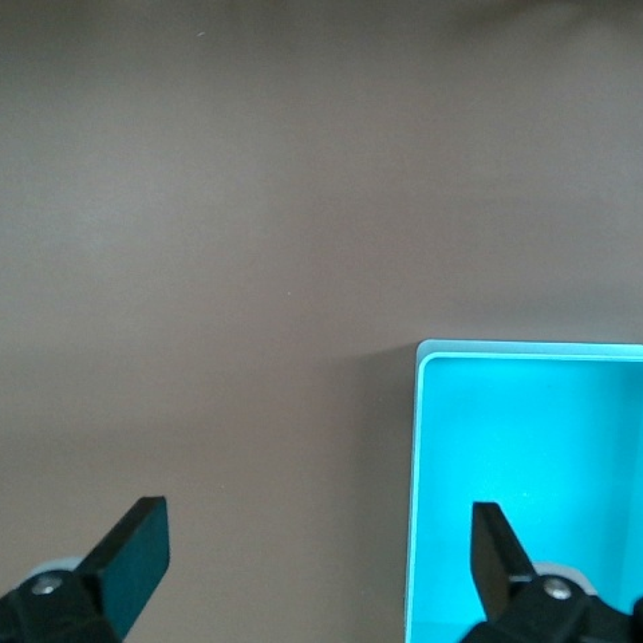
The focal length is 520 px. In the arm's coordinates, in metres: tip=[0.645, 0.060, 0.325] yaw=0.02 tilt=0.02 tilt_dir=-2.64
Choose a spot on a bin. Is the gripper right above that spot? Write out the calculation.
Bin: pixel (569, 355)
Where the gripper would land: (350, 342)
Gap right in the image ≈ 0.170 m
Gap up in the image ≈ 0.003 m
Image right, in the arm's axes = (cos(yaw), sin(yaw)) = (cos(0.02), sin(0.02)) = (1.000, 0.020)
Image up, in the arm's axes = (-sin(yaw), cos(yaw)) = (-0.020, 1.000)
Move = gap right · image right + gap up · image up = 0.170 · (1.000, 0.020) + 0.003 · (-0.020, 1.000) = (0.170, 0.006) m
New position = tip + move = (0.645, 0.060) + (0.170, 0.006) = (0.815, 0.066) m
Length of the move = √(0.170² + 0.006²) = 0.170 m
Lined up (within 0.02 m)? 0.170 ≥ 0.02, so no
